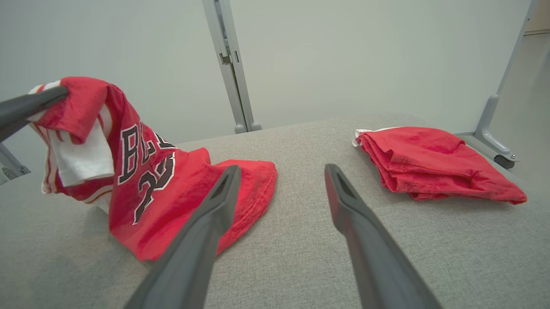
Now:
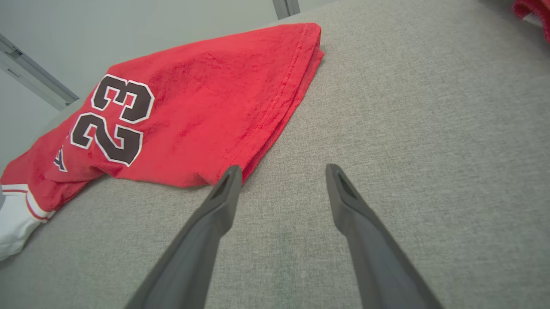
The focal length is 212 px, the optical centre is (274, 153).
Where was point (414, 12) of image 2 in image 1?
[317, 151]
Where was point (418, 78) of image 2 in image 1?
[310, 203]
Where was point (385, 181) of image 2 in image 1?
[280, 280]
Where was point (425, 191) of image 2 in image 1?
[303, 287]
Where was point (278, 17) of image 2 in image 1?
[236, 122]
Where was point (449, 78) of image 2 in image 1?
[327, 205]
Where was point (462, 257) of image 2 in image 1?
out of view
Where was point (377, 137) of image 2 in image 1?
[280, 245]
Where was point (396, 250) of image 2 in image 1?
on the gripper
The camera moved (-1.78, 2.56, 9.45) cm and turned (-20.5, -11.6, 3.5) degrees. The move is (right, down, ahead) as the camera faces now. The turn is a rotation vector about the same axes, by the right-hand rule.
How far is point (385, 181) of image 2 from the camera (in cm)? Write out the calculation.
Match in image 1: (280, 280)
Lens distortion: small
Without the rotation = (280, 280) rotated by (20.5, 11.6, -3.5) degrees = (325, 192)
Parallax in x = 325 − 385 = -60 px
Pixels from centre = 325 − 274 = 51 px
Depth = (focal length × move right − pixels from centre × move ahead) ÷ parallax = (212 × (-1.78) − 51 × 9.45) ÷ (-60) = (-377.36 − 481.95) ÷ (-60) = -859.31 ÷ (-60) = 14.3 cm
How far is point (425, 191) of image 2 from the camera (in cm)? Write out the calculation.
Match in image 1: (303, 287)
Lens distortion: small
Without the rotation = (303, 287) rotated by (20.5, 11.6, -3.5) degrees = (347, 198)
Parallax in x = 347 − 425 = -78 px
Pixels from centre = 347 − 274 = 73 px
Depth = (focal length × move right − pixels from centre × move ahead) ÷ parallax = (212 × (-1.78) − 73 × 9.45) ÷ (-78) = (-377.36 − 689.85) ÷ (-78) = -1067.21 ÷ (-78) = 13.7 cm
